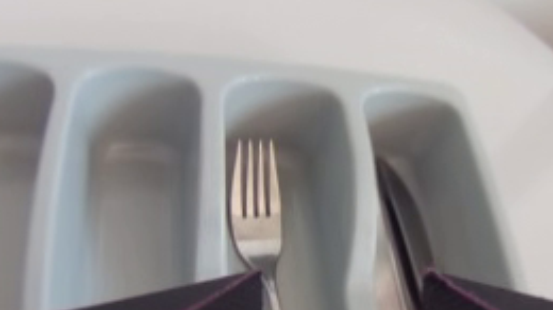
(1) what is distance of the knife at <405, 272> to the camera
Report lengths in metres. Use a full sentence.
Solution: The photo places the knife at <405, 272> at a depth of 0.233 m.
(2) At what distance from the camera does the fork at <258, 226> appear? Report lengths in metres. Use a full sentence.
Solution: The range from the camera to the fork at <258, 226> is 0.226 m.
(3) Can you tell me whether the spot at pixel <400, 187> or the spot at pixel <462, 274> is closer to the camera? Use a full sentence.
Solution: Looking at the spot at pixel <400, 187> and the spot at pixel <462, 274>, the camera sits closer to the spot at pixel <462, 274>.
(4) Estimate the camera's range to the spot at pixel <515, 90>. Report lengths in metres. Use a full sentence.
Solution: Seen from the camera, the spot at pixel <515, 90> lies at a depth of 0.356 m.
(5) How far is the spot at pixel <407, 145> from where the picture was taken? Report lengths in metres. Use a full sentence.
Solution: As far as I can tell, the spot at pixel <407, 145> is 0.261 m from the camera.
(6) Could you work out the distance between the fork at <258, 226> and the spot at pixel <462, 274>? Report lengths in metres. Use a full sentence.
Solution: The real-world distance between the fork at <258, 226> and the spot at pixel <462, 274> is approximately 0.101 m.
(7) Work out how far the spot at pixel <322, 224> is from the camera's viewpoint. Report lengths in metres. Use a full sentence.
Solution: From the viewpoint of this photo, the spot at pixel <322, 224> is 0.227 m away.
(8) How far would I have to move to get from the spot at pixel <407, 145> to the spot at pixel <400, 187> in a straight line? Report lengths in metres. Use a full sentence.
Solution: The real-world distance between the spot at pixel <407, 145> and the spot at pixel <400, 187> is approximately 0.024 m.
